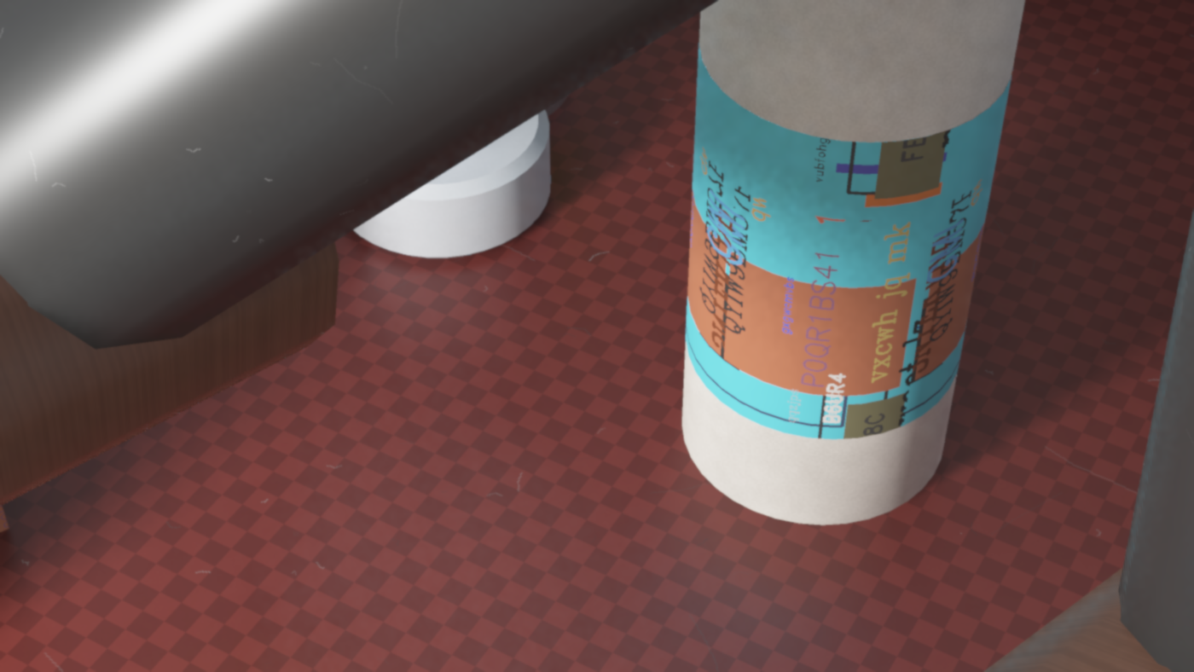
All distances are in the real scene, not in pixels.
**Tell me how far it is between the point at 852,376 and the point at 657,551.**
8.8 cm

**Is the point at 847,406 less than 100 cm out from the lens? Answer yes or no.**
yes

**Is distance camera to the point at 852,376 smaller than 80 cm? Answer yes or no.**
yes

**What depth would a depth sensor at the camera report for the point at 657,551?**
61.4 cm

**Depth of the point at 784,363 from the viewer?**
57.6 cm

